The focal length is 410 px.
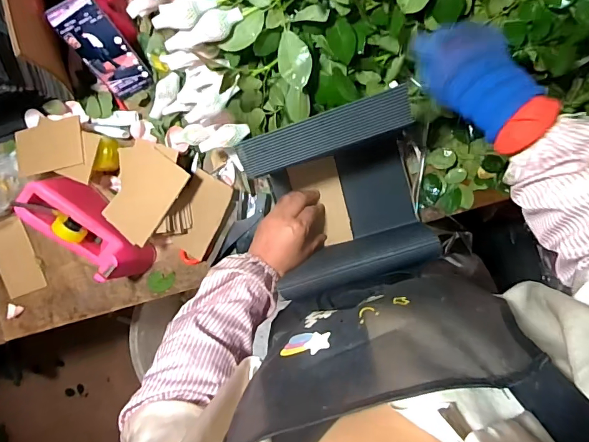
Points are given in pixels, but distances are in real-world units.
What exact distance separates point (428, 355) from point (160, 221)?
0.479m

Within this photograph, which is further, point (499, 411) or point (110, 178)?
point (110, 178)

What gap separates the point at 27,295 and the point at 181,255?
32.7cm

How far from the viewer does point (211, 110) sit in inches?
22.24

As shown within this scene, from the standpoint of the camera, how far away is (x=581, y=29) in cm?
49.7

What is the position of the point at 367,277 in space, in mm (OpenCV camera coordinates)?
(96, 74, 534)

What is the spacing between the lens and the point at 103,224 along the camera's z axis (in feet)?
2.214

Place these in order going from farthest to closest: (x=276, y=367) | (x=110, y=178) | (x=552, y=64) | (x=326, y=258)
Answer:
1. (x=110, y=178)
2. (x=326, y=258)
3. (x=552, y=64)
4. (x=276, y=367)

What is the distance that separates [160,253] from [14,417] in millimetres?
1836

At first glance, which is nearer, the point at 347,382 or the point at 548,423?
the point at 548,423

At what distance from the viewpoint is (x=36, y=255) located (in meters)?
0.751

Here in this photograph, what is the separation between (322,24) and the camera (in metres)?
0.511

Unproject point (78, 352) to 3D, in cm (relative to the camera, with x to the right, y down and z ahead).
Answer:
(-90.9, 55.2, 172.9)

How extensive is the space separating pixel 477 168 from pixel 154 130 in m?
0.533

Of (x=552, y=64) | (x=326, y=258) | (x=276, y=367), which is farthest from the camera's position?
(x=326, y=258)

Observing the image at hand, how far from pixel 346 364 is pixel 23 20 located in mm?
588

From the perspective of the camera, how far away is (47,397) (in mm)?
2052

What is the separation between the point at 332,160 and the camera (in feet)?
2.137

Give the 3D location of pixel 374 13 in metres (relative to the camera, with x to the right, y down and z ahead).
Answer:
(0.104, -0.271, 0.531)

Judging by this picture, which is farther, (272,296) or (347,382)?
(272,296)

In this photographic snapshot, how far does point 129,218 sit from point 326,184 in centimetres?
32.1

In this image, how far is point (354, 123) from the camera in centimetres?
49.4

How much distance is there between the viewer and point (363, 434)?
274 mm
